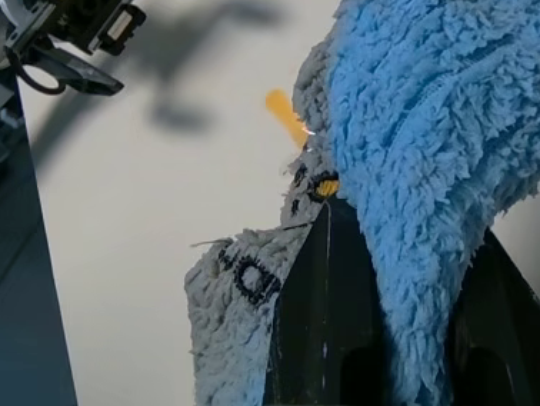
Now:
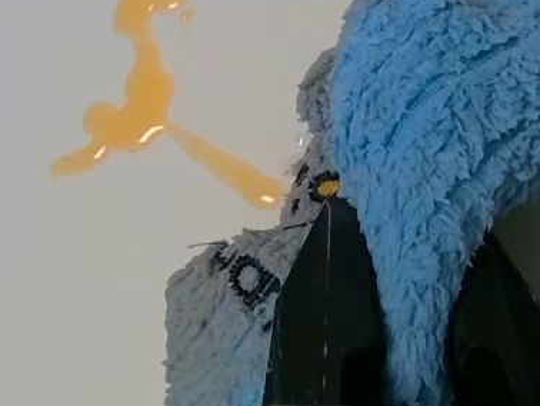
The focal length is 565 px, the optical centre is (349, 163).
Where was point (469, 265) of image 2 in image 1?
on the gripper
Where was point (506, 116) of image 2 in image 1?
moved
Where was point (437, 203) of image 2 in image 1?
moved
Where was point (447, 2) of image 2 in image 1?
moved
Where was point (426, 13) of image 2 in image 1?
moved
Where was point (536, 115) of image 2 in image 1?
moved
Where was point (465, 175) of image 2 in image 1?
moved
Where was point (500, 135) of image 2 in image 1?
moved
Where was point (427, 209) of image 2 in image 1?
moved
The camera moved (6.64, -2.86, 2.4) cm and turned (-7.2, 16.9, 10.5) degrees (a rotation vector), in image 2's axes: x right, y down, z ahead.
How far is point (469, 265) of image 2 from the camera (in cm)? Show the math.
Match in image 1: it moves with the camera, so can't triangulate
Estimated depth ≈ 8.8 cm
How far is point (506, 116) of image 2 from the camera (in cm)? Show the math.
Match in image 1: it moved, so can't triangulate
Estimated depth ≈ 9.2 cm
